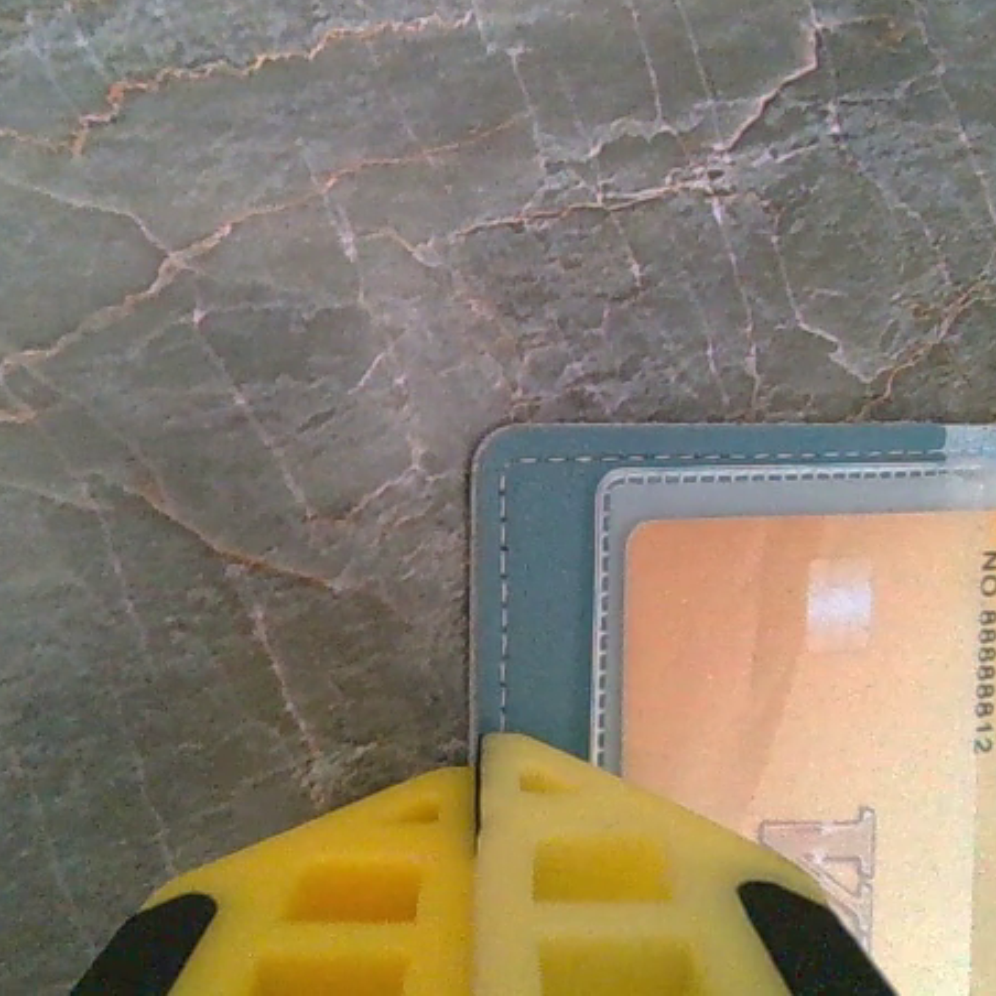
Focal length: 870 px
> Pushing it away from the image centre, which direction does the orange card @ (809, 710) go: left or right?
right
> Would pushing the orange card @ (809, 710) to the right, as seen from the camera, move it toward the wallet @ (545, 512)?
no
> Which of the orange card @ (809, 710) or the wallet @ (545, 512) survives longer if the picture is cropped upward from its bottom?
the wallet
